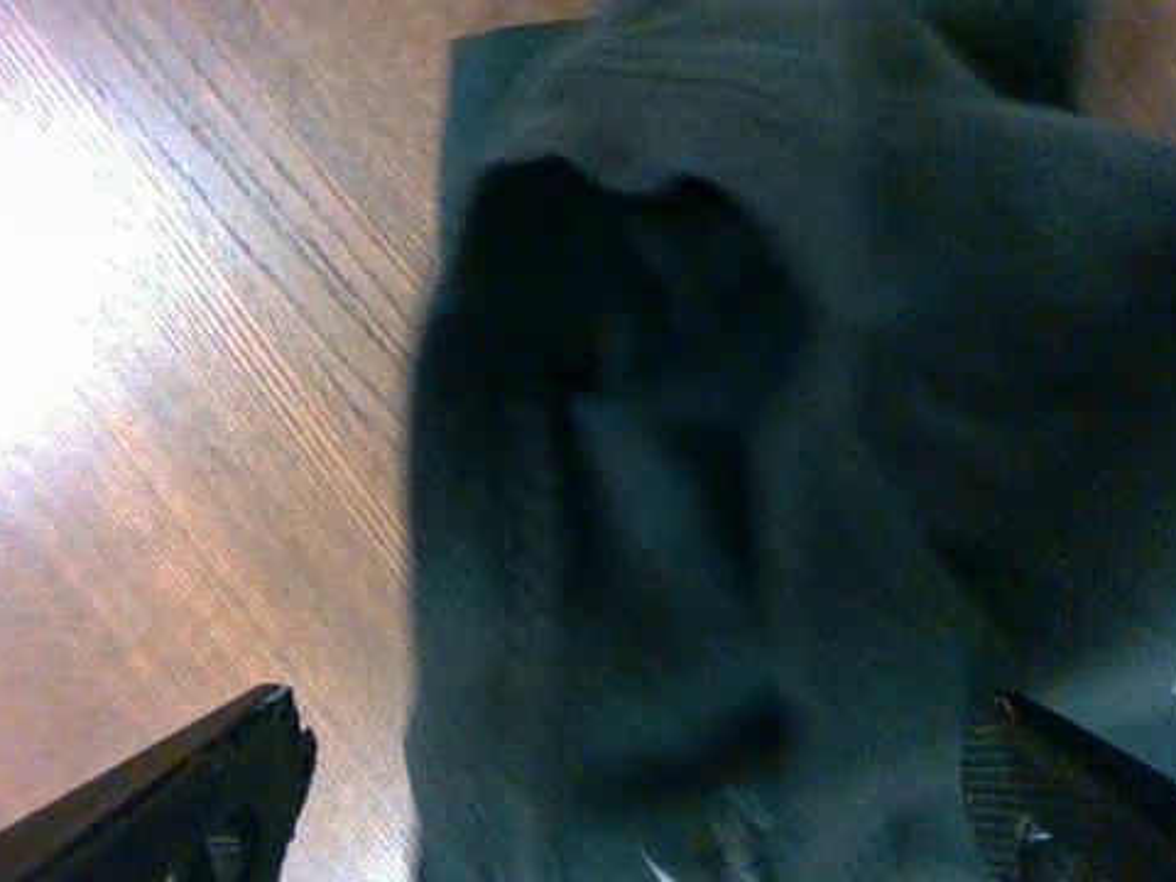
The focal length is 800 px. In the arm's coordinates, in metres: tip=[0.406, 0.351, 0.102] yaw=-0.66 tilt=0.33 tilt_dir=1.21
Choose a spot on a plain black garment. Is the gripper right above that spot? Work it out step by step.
Plain black garment: pixel (905, 393)
Going straight down, the gripper lands at: (679, 533)
Offset right in the image: about 0.052 m
Offset up in the image: about 0.035 m
Image right, in the arm's axes = (cos(yaw), sin(yaw)) = (cos(-0.66), sin(-0.66)) = (0.790, -0.613)
Image up, in the arm's axes = (-sin(yaw), cos(yaw)) = (0.613, 0.790)
Move = offset right * image right + offset up * image up = 0.052 * (0.790, -0.613) + 0.035 * (0.613, 0.790) = (0.063, -0.004) m
New position = tip + move = (0.406, 0.351) + (0.063, -0.004) = (0.469, 0.347) m
Length of the move = sqrt(0.063^2 + (-0.004)^2) = 0.063 m
Lined up (within 0.02 m)? 0.063 >= 0.02, so no
